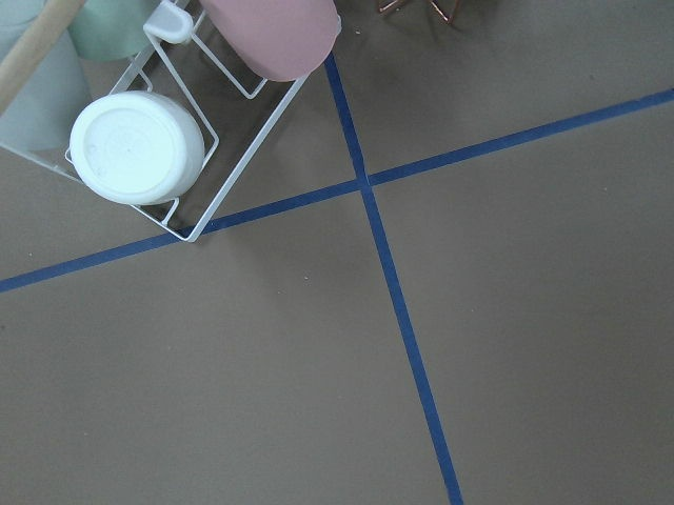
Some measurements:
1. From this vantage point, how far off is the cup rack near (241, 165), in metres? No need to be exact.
0.41
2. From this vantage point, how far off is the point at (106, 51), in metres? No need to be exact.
0.33
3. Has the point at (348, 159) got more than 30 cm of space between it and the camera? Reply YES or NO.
YES
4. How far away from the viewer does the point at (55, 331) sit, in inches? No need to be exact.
16
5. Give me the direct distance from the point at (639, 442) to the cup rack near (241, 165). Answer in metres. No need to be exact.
0.38
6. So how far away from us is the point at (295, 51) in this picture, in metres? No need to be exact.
0.33
